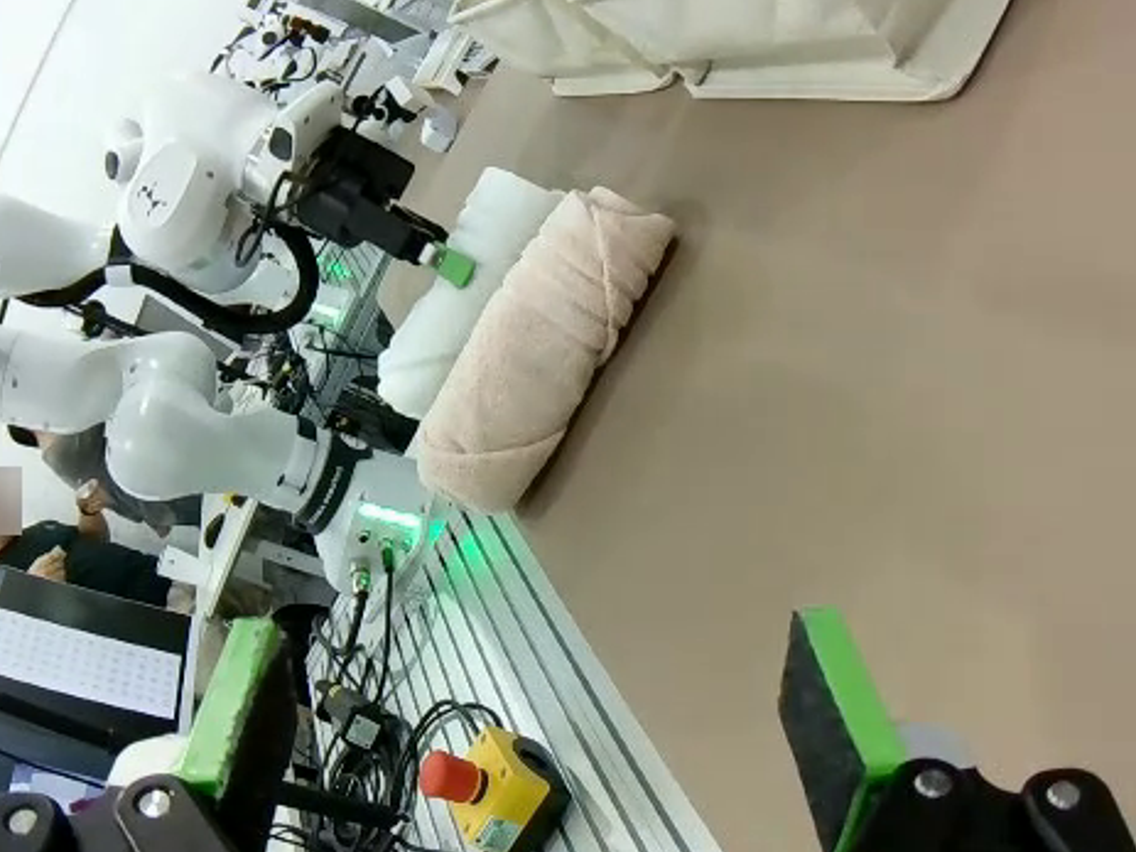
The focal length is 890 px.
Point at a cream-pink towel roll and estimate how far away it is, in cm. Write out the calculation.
Location: (548, 327)
Opposite edges: (456, 496), (622, 197)
Span in the image = √((622 − 456)² + (496 − 197)²) = 342 px
True span ≈ 21.2 cm
Distance = focal length × true span / span in the image = 890 × 21.2 / 342 = 55.2 cm
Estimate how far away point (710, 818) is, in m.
0.334
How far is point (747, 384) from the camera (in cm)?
43.5
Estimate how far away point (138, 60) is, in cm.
455.0
